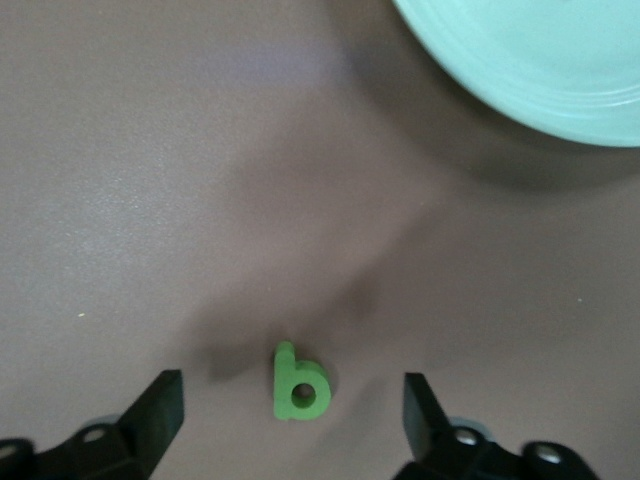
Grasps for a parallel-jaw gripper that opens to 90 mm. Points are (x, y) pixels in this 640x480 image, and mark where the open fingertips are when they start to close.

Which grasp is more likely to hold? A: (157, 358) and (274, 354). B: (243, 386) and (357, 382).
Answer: B

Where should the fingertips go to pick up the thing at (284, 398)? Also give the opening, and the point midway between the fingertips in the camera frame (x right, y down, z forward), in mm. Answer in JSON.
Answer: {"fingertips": [[250, 377], [354, 383]], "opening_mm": 46, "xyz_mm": [-9, 61, 170]}

